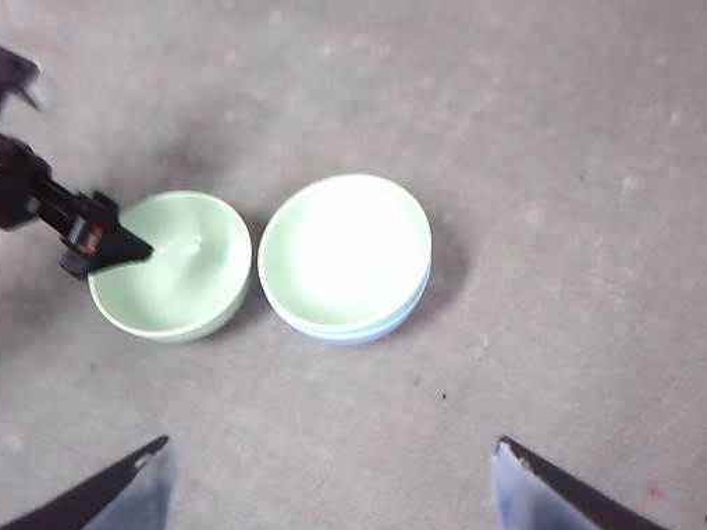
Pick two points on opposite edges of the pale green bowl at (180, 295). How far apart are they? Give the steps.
True size ≈ 13.4 cm
Edge pixels: (142, 336), (213, 196)
Size in pixels = √((213 - 142)² + (336 - 196)²) = 157 px
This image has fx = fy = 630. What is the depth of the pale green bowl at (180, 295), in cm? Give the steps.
Depth = focal length × true size / size in pixels = 630 × 13.4 / 157 = 53.8 cm
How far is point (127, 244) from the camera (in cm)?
48.6
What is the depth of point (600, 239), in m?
0.523
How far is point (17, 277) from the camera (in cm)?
58.5
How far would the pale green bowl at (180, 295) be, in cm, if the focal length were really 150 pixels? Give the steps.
Depth = focal length × true size / size in pixels = 150 × 13.4 / 157 = 12.8 cm
